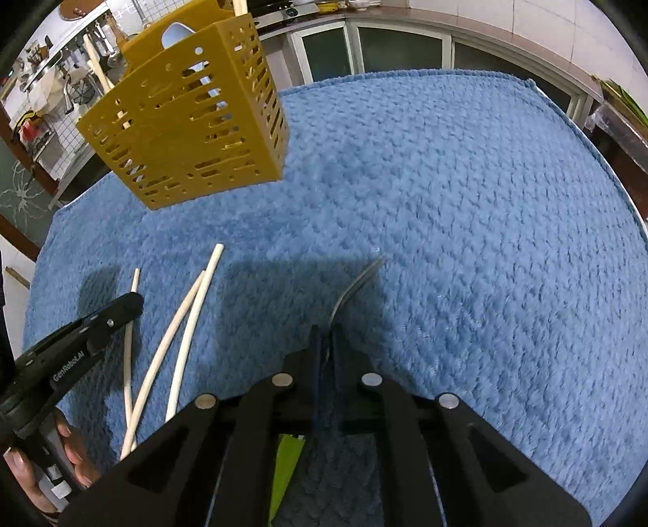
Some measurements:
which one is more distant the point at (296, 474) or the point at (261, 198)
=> The point at (261, 198)
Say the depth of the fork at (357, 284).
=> 0.136 m
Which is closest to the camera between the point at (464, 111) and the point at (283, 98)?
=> The point at (464, 111)
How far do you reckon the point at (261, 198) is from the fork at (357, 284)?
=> 0.100 m
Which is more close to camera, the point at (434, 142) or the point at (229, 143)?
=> The point at (229, 143)
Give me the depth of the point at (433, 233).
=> 0.141 m
